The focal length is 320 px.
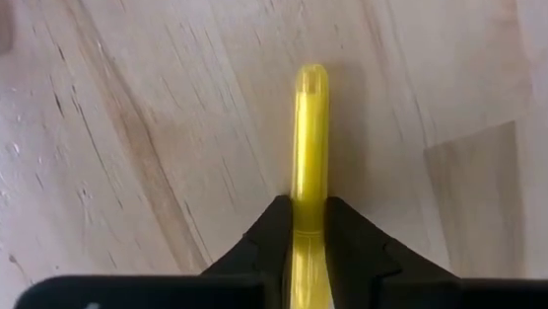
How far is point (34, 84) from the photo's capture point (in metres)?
0.102

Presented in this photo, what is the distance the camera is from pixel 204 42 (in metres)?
0.097

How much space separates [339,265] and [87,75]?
0.094 metres

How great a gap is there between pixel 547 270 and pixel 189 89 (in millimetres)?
132

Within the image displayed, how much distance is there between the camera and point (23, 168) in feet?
0.354

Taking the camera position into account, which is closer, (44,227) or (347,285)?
(347,285)

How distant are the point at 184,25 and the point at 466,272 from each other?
12.2cm

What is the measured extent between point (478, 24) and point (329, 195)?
0.067 meters

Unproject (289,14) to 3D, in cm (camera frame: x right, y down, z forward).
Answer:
(0.5, -4.1, 9.4)

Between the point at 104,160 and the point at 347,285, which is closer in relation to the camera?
the point at 347,285

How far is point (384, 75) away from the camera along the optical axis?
0.095m

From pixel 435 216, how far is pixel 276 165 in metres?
0.055

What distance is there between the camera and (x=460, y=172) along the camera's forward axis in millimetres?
99

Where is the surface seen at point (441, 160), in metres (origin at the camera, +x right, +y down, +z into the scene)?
(0.053, 0.002, 0.099)

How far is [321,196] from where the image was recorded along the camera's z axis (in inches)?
3.81

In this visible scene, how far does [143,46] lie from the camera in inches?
3.86

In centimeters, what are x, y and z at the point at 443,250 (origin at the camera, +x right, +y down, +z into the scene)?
(5.7, 3.2, 10.4)

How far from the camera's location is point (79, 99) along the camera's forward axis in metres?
0.102

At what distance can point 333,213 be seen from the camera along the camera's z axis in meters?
0.091

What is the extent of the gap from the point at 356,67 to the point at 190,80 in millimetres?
51
